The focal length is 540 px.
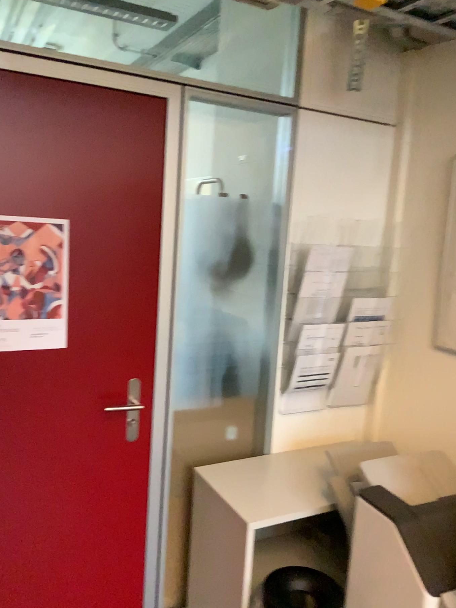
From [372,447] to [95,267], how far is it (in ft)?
4.11

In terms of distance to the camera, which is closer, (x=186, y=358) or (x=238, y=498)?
(x=238, y=498)

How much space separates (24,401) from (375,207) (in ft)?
5.27

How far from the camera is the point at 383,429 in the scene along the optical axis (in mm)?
2370

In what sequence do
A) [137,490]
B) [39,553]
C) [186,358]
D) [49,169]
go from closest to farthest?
1. [49,169]
2. [39,553]
3. [137,490]
4. [186,358]

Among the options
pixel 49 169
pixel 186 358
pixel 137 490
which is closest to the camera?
pixel 49 169

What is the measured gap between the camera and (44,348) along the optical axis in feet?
5.76

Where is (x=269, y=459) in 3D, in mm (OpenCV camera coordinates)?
(169, 634, 2195)

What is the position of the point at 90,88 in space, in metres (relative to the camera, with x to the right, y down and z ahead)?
(-0.44, -0.68, 1.69)

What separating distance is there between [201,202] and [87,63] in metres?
0.68

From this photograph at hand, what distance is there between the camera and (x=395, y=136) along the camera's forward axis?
2.29 meters

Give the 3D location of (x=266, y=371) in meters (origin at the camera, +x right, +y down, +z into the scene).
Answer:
(0.16, 0.28, 2.21)

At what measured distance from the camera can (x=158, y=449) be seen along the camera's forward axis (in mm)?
2023

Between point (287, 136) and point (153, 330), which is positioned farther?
point (287, 136)

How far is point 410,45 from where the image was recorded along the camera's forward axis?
2163 millimetres

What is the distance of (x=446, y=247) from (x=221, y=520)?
4.23 feet

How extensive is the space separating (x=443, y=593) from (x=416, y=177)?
151cm

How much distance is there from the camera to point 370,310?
7.64 ft

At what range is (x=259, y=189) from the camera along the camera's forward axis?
225 cm

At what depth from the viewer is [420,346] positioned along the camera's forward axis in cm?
218

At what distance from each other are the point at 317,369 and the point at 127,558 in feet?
3.38

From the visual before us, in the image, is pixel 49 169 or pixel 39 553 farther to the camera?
pixel 39 553

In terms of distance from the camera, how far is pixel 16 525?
71.0 inches
